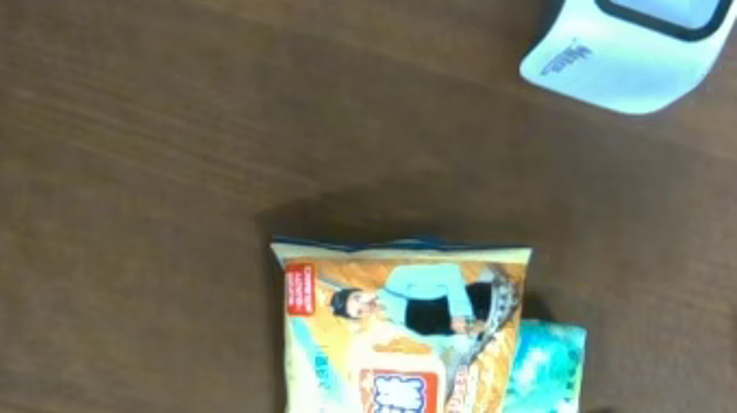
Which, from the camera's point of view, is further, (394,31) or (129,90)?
(394,31)

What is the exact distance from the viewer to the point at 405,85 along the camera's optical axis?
1.435 ft

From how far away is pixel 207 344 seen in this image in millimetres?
394

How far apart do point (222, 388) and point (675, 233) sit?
0.29 meters

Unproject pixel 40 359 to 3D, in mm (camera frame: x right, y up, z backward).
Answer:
(-185, -86, -372)

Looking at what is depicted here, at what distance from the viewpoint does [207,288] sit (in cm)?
39.8

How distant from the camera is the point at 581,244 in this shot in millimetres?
451

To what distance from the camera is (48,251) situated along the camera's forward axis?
0.38 metres

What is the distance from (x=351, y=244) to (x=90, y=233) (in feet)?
0.50

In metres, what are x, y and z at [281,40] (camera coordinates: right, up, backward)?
(-0.053, 0.098, -0.424)

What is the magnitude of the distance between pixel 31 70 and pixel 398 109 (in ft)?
0.71

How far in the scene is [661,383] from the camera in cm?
45.3

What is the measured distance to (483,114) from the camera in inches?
17.57

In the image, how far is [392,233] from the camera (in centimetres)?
42.6

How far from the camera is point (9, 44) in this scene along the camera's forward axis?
1.275 feet

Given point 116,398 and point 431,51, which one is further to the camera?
point 431,51

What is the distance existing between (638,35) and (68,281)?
336mm

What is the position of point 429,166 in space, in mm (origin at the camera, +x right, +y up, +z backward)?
(35, 23, -435)

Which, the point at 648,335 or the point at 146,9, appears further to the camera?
the point at 648,335

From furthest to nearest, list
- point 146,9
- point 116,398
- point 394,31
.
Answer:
1. point 394,31
2. point 146,9
3. point 116,398

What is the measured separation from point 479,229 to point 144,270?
0.20 meters

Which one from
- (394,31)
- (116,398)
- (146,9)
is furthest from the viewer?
(394,31)

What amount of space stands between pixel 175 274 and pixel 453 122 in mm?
190
